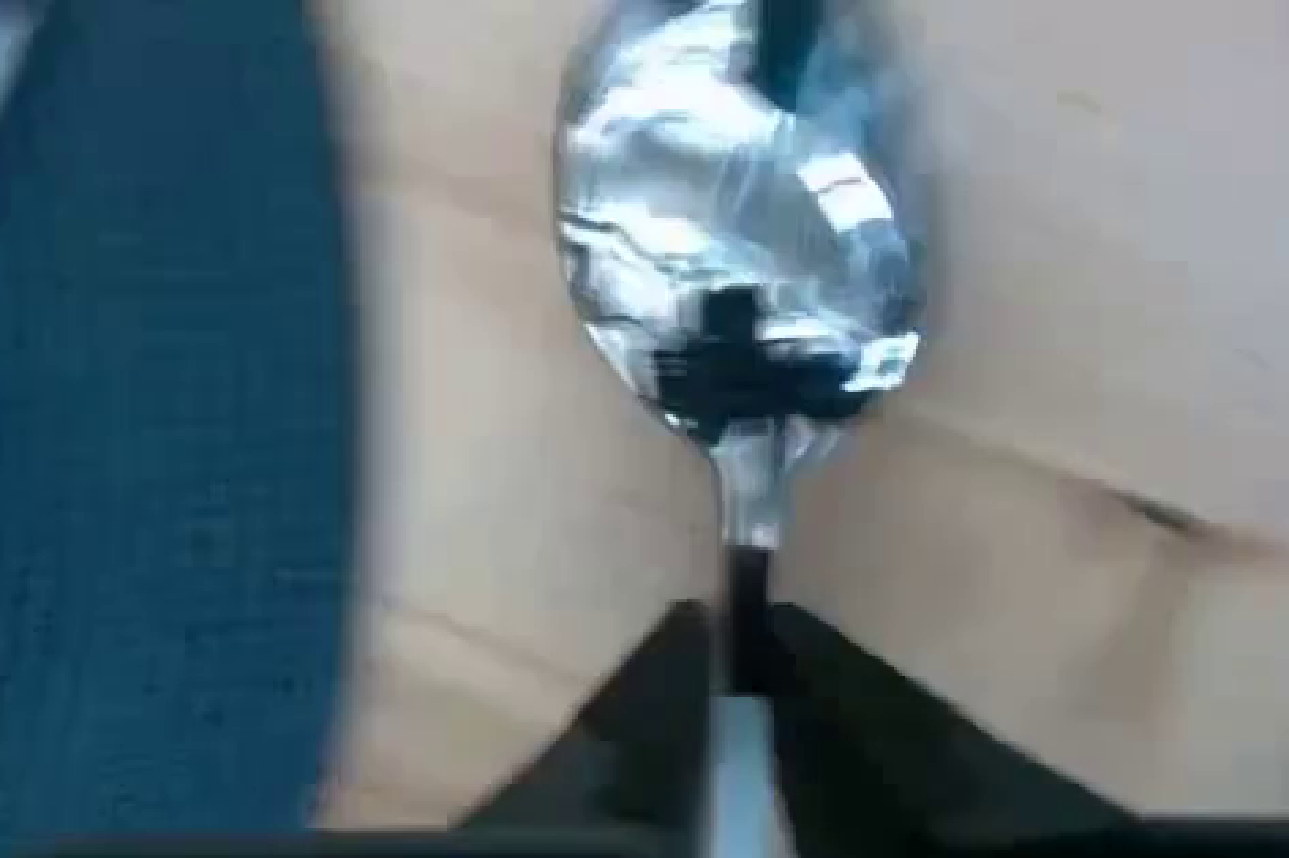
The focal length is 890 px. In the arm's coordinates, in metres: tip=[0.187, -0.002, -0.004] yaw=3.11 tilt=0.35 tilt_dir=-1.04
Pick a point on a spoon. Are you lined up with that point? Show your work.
Spoon: at (734, 260)
Where the gripper would land: (747, 635)
Offset right in the image: about 0.001 m
Offset up in the image: about 0.044 m
Image right, in the arm's axes = (cos(yaw), sin(yaw)) = (cos(3.11), sin(3.11)) = (-1.000, 0.032)
Image up, in the arm's axes = (-sin(yaw), cos(yaw)) = (-0.032, -1.000)
Move = offset right * image right + offset up * image up = 0.001 * (-1.000, 0.032) + 0.044 * (-0.032, -1.000) = (-0.002, -0.044) m
Goal = tip + move = (0.187, -0.002) + (-0.002, -0.044) = (0.185, -0.046) m
Length of the move = sqrt((-0.002)^2 + (-0.044)^2) = 0.044 m
Lined up (within 0.02 m)? 0.044 >= 0.02, so no
